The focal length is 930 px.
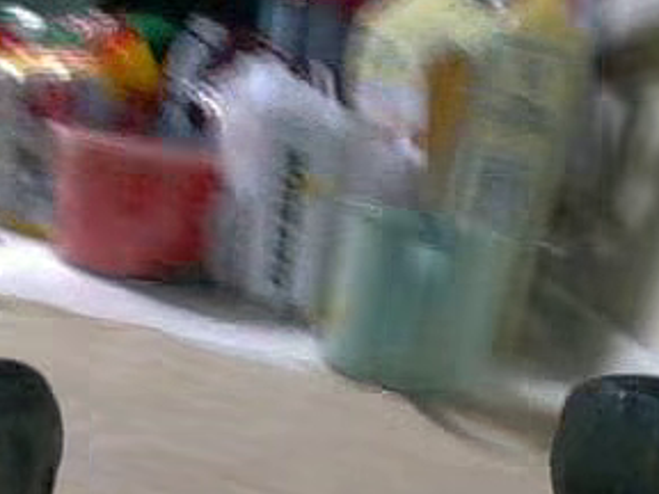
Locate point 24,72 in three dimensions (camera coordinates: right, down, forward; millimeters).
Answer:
(-209, -119, 626)

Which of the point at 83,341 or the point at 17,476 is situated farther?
the point at 83,341

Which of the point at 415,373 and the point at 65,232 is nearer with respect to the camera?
the point at 415,373

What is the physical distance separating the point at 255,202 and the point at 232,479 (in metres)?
0.27

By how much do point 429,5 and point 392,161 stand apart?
0.13 meters

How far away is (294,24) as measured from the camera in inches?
27.41

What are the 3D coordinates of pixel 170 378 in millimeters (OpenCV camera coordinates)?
(-64, 53, 364)

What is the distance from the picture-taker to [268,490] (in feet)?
0.89

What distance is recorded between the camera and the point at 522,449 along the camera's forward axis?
369mm

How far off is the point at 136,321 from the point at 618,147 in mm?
344

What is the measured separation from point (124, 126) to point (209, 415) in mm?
352

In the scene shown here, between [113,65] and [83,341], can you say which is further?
[113,65]

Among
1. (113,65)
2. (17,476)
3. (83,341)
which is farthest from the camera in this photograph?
(113,65)

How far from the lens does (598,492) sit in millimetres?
93

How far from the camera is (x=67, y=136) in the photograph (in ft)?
1.78

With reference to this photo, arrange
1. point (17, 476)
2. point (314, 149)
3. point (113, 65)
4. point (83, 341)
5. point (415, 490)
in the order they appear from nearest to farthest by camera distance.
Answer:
point (17, 476), point (415, 490), point (83, 341), point (314, 149), point (113, 65)

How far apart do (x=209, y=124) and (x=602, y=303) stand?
0.28 metres

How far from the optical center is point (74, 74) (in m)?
0.62

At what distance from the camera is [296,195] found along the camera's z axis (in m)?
0.51

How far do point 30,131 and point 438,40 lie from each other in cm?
27.5

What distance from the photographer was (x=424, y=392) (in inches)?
16.41

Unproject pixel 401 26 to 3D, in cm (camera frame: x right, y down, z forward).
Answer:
(4.3, -13.6, 60.3)

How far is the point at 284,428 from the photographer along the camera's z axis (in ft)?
1.09
